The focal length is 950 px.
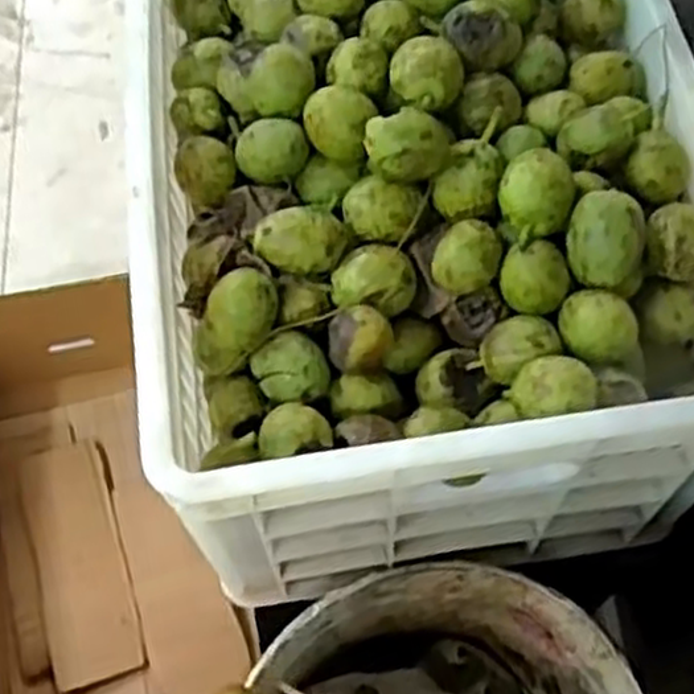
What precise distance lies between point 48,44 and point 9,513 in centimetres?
68.0

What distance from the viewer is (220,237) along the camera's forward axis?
0.598m

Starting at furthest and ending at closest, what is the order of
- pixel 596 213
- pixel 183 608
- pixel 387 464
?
pixel 183 608 → pixel 596 213 → pixel 387 464

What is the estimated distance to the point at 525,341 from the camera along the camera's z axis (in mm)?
560

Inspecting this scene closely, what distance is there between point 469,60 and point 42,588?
69.0 cm

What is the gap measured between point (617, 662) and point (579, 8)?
470 mm

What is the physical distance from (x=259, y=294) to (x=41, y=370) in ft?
1.825

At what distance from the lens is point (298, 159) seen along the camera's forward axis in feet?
1.985

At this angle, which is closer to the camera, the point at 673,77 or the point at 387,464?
the point at 387,464

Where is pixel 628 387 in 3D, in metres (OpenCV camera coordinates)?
(0.165, 0.024, 0.547)

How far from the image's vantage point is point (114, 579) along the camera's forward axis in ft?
3.270

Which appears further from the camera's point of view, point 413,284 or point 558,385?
point 413,284

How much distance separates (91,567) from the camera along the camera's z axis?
3.291 ft

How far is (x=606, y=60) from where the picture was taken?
2.100ft

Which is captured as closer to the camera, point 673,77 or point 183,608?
point 673,77

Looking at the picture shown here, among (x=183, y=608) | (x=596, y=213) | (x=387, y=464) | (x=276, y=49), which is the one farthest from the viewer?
(x=183, y=608)

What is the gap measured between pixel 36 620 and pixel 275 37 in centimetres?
63.3

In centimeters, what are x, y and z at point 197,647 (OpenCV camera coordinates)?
(-14.5, 29.2, 95.6)

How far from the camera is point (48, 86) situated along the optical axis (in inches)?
51.22

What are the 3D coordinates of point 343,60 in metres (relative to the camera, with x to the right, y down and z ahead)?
(-0.003, -0.188, 0.611)

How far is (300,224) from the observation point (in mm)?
580

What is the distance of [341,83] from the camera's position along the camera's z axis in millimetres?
608

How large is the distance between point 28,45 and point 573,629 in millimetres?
1089
